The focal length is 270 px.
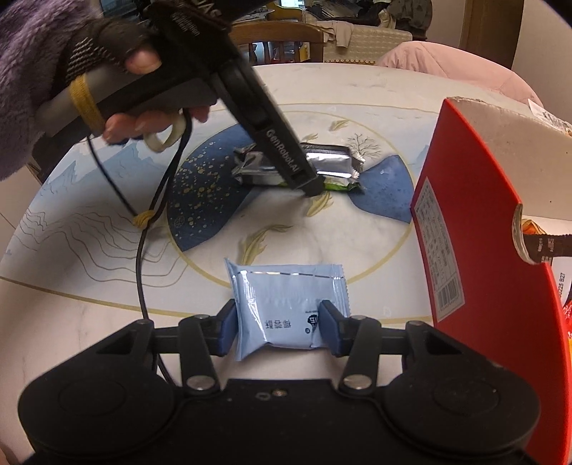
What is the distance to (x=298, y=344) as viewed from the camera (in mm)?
134

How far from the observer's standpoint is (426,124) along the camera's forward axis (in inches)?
11.42

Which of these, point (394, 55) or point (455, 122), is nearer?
point (455, 122)

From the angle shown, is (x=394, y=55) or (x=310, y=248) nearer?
(x=310, y=248)

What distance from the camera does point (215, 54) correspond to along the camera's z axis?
9.8 centimetres

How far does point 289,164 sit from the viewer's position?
0.487ft

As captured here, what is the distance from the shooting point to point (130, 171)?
11.31 inches

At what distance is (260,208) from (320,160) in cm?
6.8

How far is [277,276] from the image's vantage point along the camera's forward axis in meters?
0.144

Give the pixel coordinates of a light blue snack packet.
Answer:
(286, 308)

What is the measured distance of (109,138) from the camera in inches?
5.02

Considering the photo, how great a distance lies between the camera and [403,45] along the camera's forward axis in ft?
1.668

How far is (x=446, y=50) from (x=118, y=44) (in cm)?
76.0

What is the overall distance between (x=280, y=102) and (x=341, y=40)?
5.082ft

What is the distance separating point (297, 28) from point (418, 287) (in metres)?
0.857

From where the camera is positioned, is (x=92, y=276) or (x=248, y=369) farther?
(x=92, y=276)

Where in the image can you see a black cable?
(142, 250)

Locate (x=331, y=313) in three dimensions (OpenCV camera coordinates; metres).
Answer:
(0.023, 0.032, 0.117)

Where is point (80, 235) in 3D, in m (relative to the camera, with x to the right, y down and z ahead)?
(-0.226, -0.009, 0.238)

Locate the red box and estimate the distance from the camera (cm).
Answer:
(483, 233), 10.6 cm
